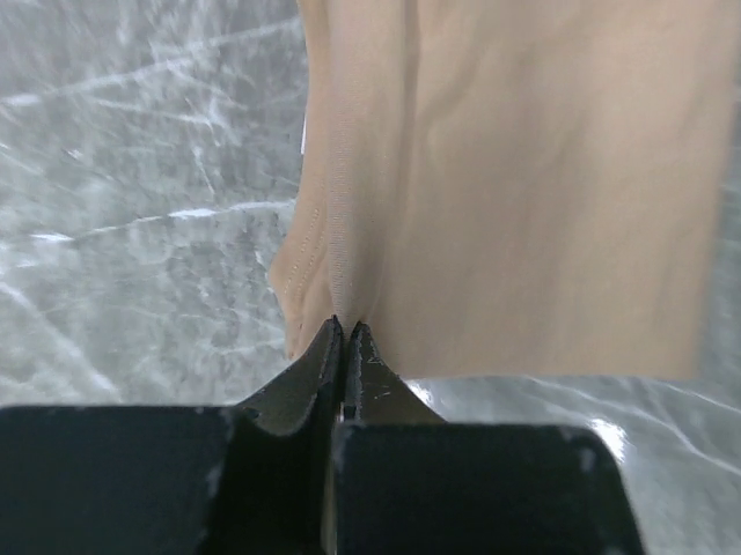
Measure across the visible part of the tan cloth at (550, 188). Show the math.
Physical size ≈ 22.7 cm
Opposite edges: (300, 187), (719, 189)
Size in pixels = √((719 − 300)² + (189 − 187)²) = 419 px
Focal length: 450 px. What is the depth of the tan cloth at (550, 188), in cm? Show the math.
Distance from the camera = focal length × physical size / size in pixels = 450 × 22.7 / 419 = 24.4 cm
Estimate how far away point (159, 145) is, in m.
0.297
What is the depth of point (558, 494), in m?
0.030
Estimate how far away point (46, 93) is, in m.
0.312
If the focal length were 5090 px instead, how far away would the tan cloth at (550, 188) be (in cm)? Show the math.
Distance from the camera = focal length × physical size / size in pixels = 5090 × 22.7 / 419 = 275.8 cm
